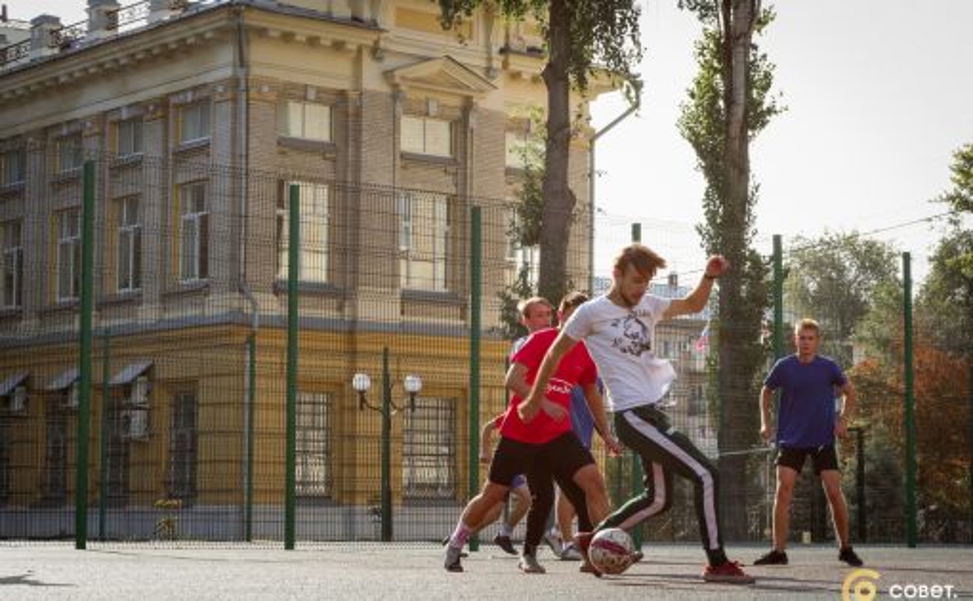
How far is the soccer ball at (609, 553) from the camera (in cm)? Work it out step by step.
Opposite edges: (587, 552), (636, 552)
Real size ≈ 27.4 cm
Size in pixels = 636 − 587 = 49 px
Focal length ≈ 2200 px
Depth = focal length × real size / size in pixels = 2200 × 27.4 / 49 = 1230.2 cm
